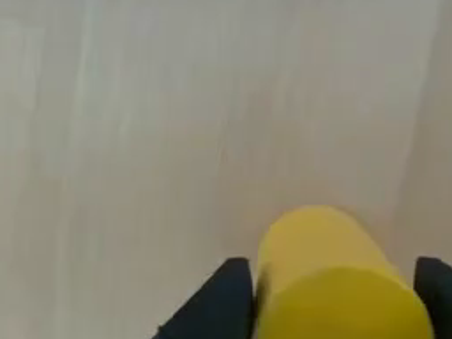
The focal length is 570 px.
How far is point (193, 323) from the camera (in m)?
0.08
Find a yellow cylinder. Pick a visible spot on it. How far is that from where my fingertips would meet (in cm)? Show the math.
Where the fingertips would meet: pixel (330, 288), depth ≈ 11.0 cm
Yellow cylinder: pixel (345, 327), depth ≈ 8.5 cm
Ahead = object depth − fingertip depth = 8.5 − 11.0 = -2.5 cm
Right of the fingertips ≈ 0.0 cm
Down from the fingertips ≈ 0.2 cm
Distance = √(ahead² + right² + down²) = √((-2.5)² + 0.0² + 0.2²) = 2.5 cm
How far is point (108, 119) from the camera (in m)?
0.16
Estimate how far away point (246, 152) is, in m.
0.17
